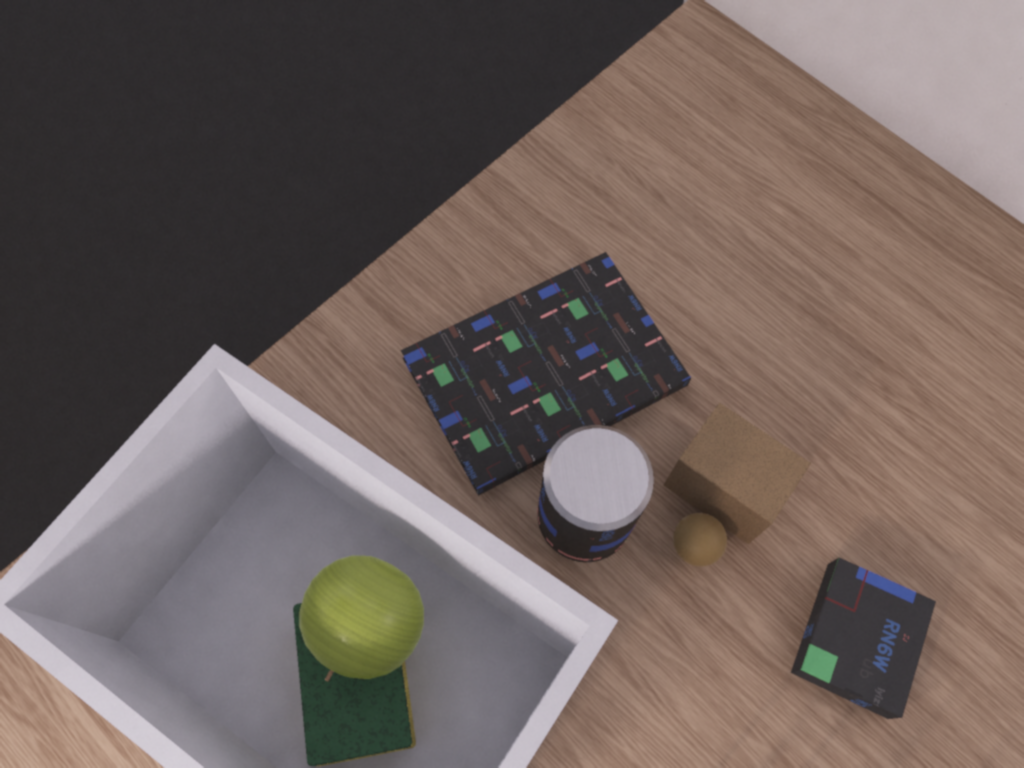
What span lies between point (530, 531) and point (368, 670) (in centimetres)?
18.5

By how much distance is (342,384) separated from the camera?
74.6 centimetres

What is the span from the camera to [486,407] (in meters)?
0.72

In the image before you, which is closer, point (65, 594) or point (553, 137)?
point (65, 594)

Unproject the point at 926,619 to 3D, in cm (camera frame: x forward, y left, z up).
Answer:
(65.3, -29.9, -17.0)

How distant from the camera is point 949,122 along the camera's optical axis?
2.627ft

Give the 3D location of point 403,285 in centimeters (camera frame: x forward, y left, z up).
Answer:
(78.2, 9.4, 8.5)

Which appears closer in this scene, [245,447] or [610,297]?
[245,447]

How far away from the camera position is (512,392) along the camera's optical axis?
72.8 cm

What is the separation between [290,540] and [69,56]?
1.38m

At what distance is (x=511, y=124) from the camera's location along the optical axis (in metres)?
1.63

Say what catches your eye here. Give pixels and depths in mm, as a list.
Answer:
- can [593,492]: 600 mm
- ball [700,539]: 661 mm

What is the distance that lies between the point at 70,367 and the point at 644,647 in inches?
44.36

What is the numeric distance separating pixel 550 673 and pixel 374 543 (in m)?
0.16

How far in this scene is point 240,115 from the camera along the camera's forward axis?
64.11 inches

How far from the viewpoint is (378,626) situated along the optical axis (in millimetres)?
552

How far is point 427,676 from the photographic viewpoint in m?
0.66

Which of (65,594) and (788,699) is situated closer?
(65,594)
